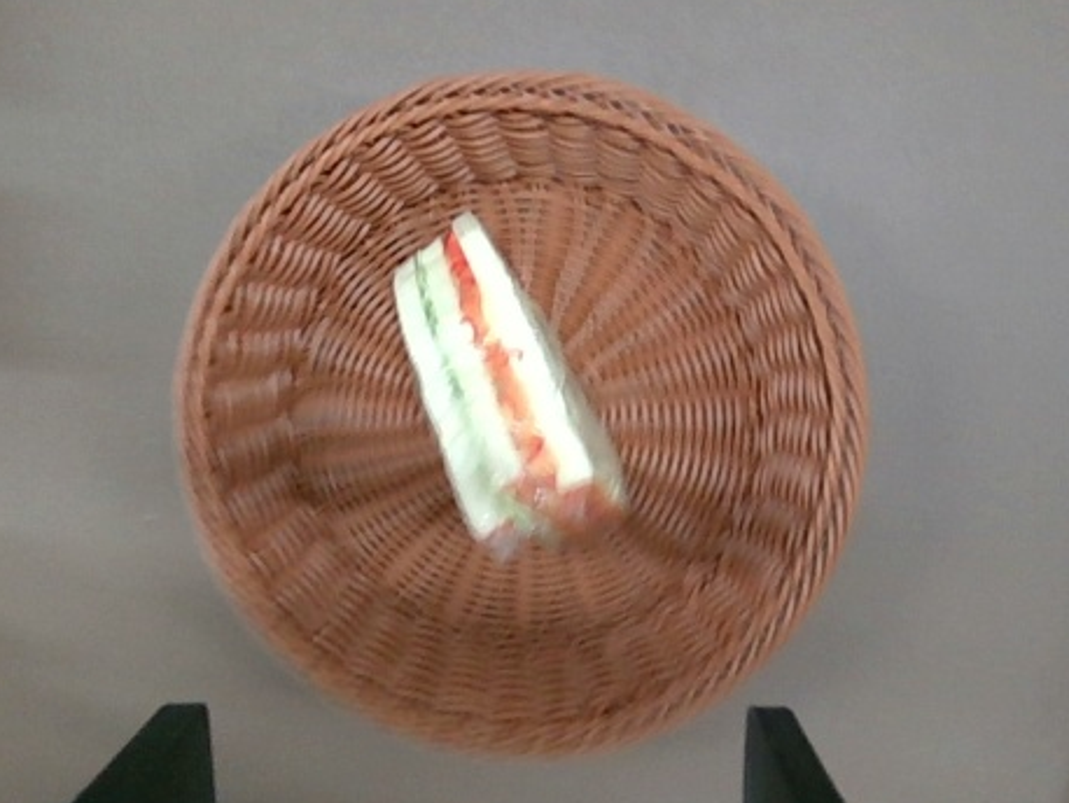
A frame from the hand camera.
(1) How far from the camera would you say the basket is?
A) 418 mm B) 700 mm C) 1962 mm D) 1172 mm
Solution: A
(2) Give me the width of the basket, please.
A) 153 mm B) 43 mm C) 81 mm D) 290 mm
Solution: D
